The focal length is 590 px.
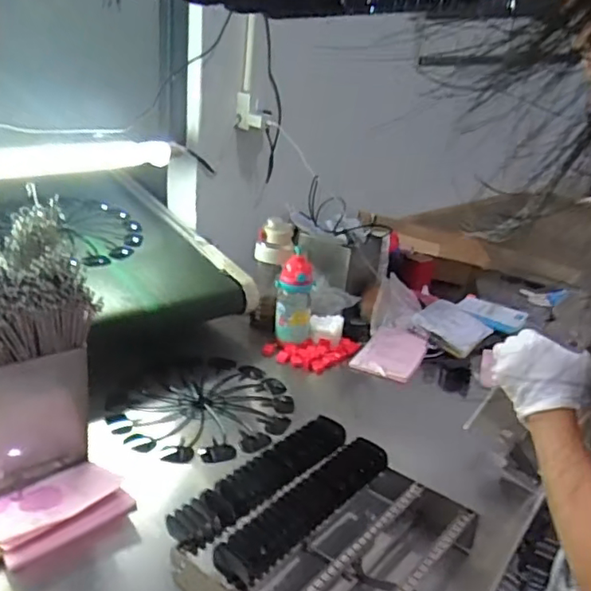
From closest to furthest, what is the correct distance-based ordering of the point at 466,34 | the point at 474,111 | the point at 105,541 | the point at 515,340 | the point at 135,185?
the point at 515,340 < the point at 105,541 < the point at 466,34 < the point at 474,111 < the point at 135,185

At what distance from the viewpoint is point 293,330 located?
129.5 centimetres

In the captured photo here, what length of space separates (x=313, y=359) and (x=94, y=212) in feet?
2.106

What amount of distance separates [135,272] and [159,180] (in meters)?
0.284

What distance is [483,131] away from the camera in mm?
1353

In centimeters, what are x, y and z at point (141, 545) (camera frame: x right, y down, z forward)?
(-20.6, 33.6, 78.9)

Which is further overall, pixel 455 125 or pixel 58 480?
pixel 455 125

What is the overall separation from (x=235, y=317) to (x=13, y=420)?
0.572 metres

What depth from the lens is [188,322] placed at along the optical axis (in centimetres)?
126.7

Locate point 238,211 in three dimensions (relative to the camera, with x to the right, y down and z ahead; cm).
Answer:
(-14.9, -22.0, 154.5)

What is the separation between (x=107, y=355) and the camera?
1096mm

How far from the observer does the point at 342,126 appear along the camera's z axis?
1175mm

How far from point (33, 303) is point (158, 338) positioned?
512mm

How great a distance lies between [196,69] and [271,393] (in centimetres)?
72.9

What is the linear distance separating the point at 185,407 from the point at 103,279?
0.308 m

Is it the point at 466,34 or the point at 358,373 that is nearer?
the point at 466,34

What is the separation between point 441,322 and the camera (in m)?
1.416

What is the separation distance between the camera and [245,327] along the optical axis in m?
1.343

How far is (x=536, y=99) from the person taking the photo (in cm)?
129.9

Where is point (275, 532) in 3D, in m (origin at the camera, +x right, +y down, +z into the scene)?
(-0.024, 0.279, 0.695)

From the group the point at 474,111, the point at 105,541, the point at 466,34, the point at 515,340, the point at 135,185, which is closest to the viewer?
the point at 515,340

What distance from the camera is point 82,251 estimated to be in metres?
1.259

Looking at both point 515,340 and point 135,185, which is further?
point 135,185
